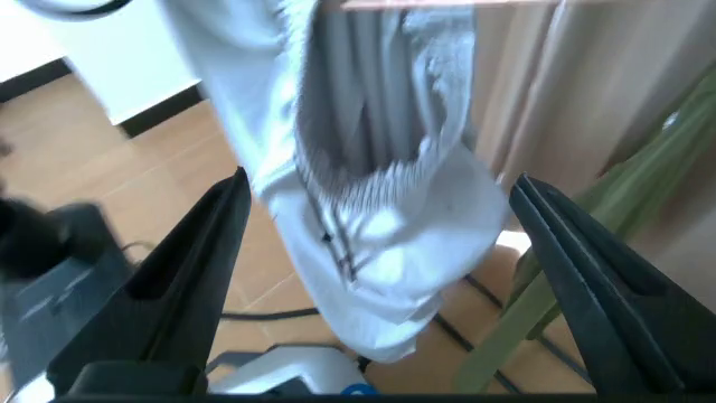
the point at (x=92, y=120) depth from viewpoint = 71 in
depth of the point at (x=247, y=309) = 45 in
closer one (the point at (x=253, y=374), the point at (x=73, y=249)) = the point at (x=73, y=249)
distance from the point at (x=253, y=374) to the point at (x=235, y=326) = 15 in
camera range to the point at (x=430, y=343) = 39 in
